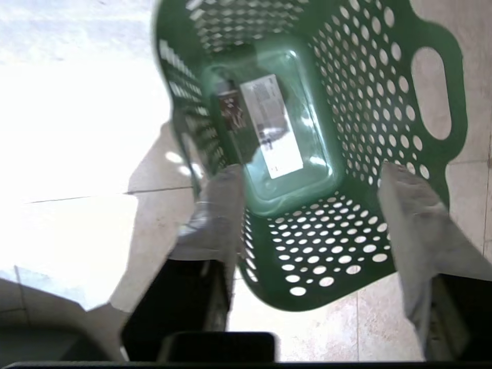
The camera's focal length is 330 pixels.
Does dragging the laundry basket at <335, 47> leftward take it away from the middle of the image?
No.

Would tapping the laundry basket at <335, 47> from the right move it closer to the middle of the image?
Yes.

